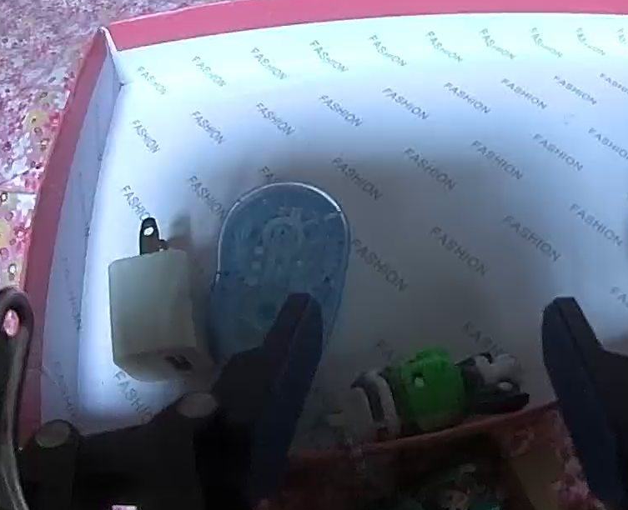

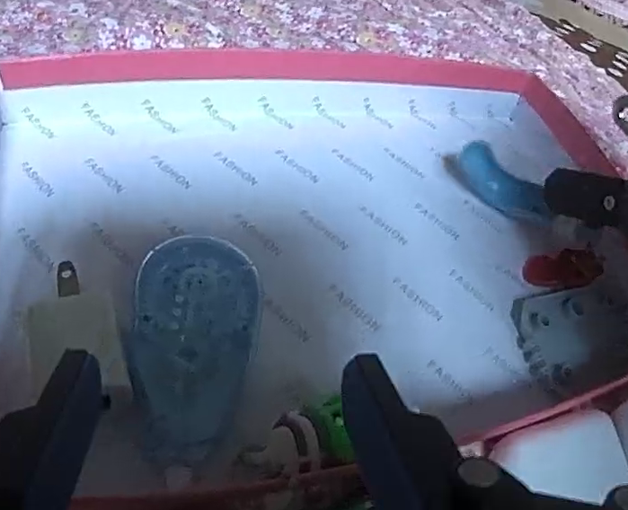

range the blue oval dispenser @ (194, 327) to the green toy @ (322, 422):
4.9 centimetres
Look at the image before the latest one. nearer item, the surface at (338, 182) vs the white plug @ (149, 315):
the white plug @ (149, 315)
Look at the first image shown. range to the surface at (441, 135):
19.1 centimetres
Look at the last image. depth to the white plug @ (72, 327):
13.8 centimetres
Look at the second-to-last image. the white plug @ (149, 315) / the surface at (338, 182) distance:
8.4 centimetres
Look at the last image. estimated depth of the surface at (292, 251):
20.6 centimetres
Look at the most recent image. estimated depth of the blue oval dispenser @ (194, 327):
16.3 centimetres
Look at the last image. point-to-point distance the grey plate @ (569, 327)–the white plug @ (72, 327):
18.8 centimetres
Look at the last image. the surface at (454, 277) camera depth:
22.0 centimetres
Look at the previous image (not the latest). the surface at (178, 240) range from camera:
17.3 centimetres
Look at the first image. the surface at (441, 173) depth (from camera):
18.1 centimetres
